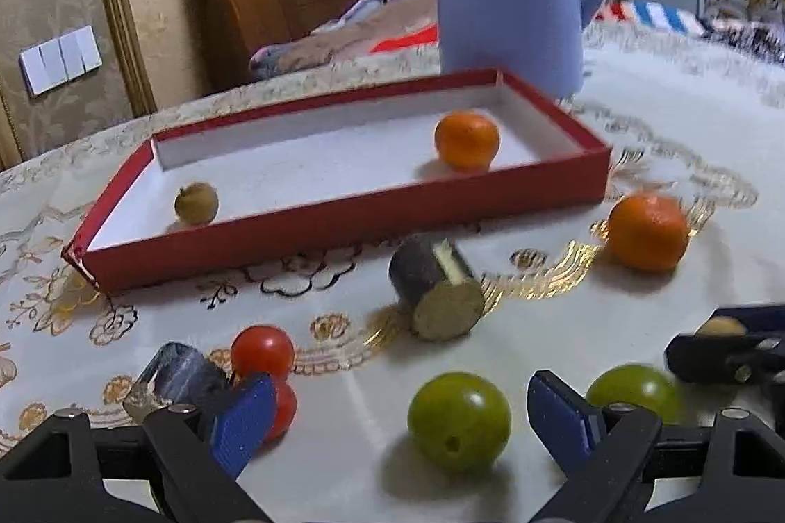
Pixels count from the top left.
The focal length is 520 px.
> Looking at this photo directly, which side of the picture is the blue kettle on, left or right?
A: left
B: right
B: right
> Suppose we store range-from-camera for the dark cut cylinder located at (440, 292) and the blue kettle. Which gets the minimum of the two ranges, the dark cut cylinder located at (440, 292) or the blue kettle?
A: the blue kettle
B: the dark cut cylinder
B: the dark cut cylinder
> Someone ordered these by distance from the lens, farthest first: the green fruit located at (460, 418), then the blue kettle. Is that correct or wrong?
A: wrong
B: correct
A: wrong
> Ranking the objects by how close they appear to the image's bottom edge, closest first, does the dark cut cylinder located at (440, 292) rank above the blue kettle?
A: no
B: yes
B: yes
